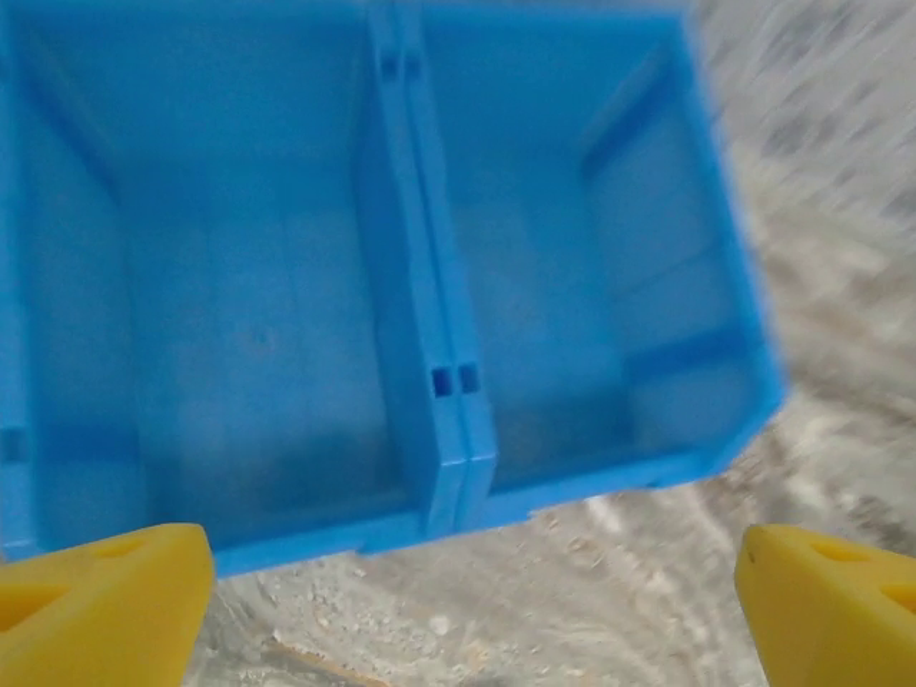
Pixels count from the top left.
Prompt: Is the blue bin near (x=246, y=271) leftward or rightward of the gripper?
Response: left

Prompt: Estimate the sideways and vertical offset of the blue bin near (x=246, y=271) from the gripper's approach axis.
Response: 12.5 cm left; 2.6 cm down

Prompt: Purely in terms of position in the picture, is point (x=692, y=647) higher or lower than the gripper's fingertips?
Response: lower

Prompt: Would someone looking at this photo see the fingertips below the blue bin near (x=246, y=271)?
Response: yes

